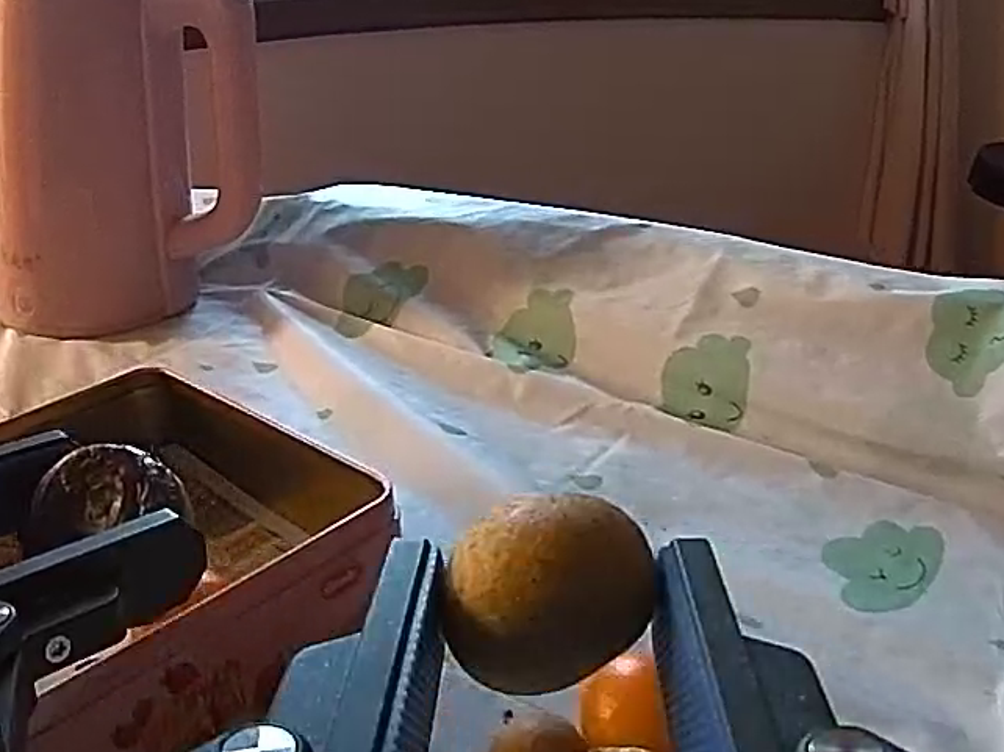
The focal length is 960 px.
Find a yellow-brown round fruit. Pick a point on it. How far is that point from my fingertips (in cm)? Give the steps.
Where the fingertips would meet: at (547, 582), depth ≈ 12.9 cm
Yellow-brown round fruit: at (549, 577), depth ≈ 10.6 cm
Forward = object depth - fingertip depth = 10.6 - 12.9 = -2.3 cm
Right of the fingertips ≈ 0.0 cm
Down from the fingertips ≈ -0.7 cm
Distance = √(forward² + right² + down²) = √((-2.3)² + 0.0² + (-0.7)²) = 2.4 cm
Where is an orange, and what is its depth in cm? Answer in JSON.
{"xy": [620, 698], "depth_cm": 23.6}
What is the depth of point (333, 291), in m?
0.527
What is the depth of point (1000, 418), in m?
0.373
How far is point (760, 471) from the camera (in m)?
0.390
